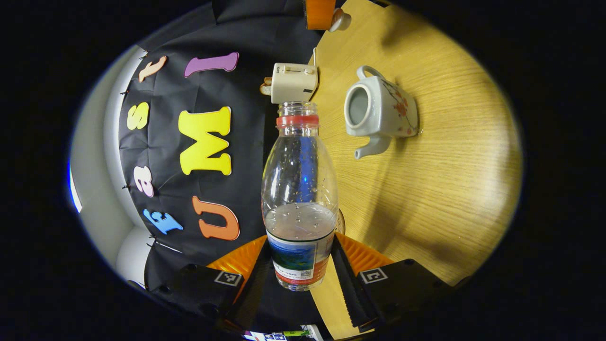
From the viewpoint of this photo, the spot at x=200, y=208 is 60.8 centimetres away.
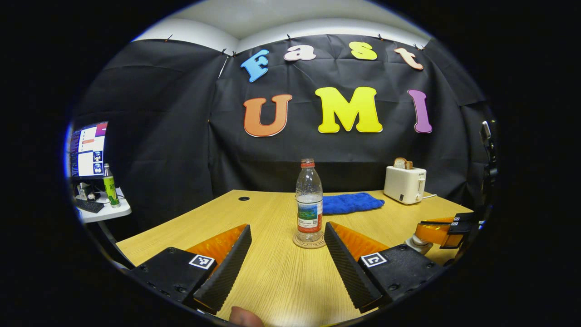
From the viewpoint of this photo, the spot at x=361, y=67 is 57.8 centimetres away.
